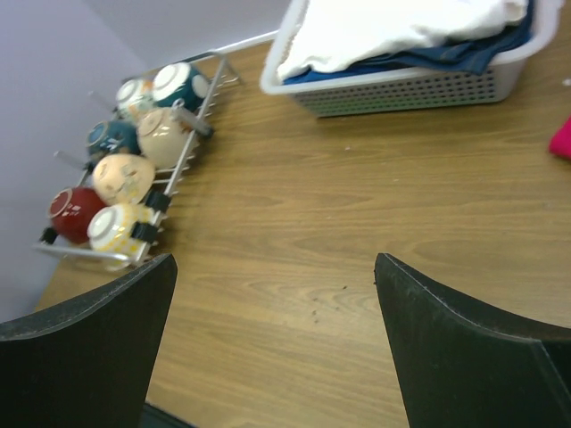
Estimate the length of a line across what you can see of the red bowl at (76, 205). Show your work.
Real size ≈ 9.9 cm
Edge pixels: (61, 235), (87, 187)
Size in pixels = √((87 − 61)² + (235 − 187)²) = 55 px
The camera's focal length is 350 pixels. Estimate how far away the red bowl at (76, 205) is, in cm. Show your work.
Depth = focal length × real size / size in pixels = 350 × 9.9 / 55 = 63.0 cm
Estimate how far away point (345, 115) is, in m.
0.54
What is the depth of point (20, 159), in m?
0.73
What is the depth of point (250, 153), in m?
0.61
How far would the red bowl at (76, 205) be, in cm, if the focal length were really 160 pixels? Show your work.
Depth = focal length × real size / size in pixels = 160 × 9.9 / 55 = 28.8 cm
